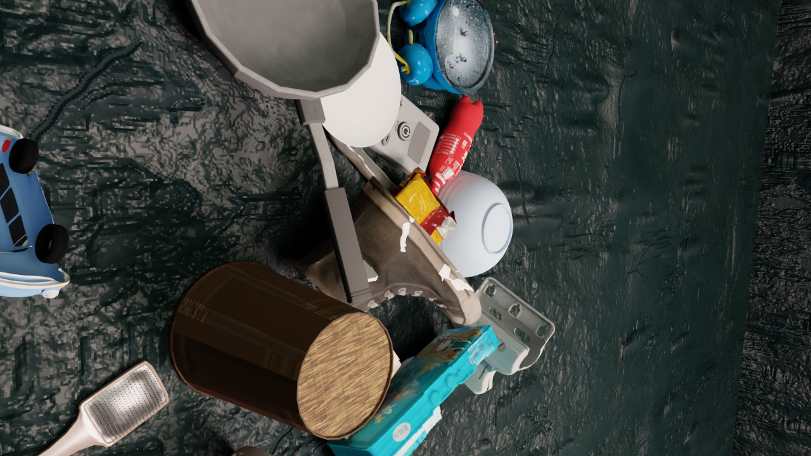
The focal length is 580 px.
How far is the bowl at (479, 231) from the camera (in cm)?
77.3
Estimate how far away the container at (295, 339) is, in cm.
50.8
